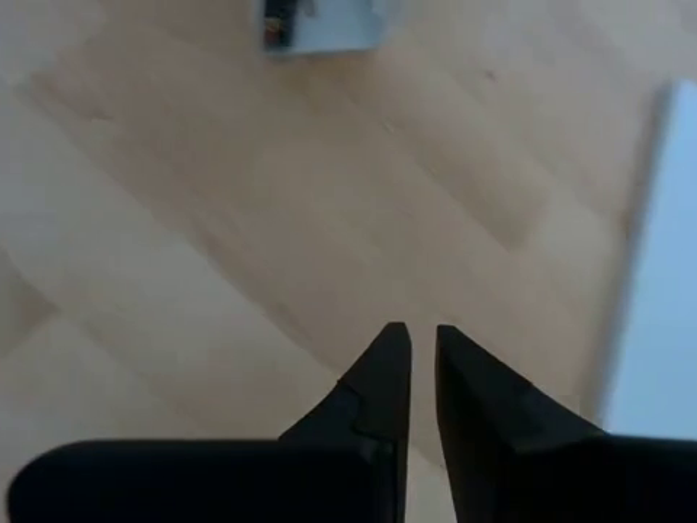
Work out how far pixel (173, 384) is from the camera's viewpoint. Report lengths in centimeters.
16.8 cm
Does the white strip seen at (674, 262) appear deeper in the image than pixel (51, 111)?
yes
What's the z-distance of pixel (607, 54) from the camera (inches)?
9.5 in
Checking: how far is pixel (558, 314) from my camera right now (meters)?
0.203 m
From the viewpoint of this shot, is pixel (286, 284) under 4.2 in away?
no
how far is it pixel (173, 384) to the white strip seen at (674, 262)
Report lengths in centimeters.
22.9 cm
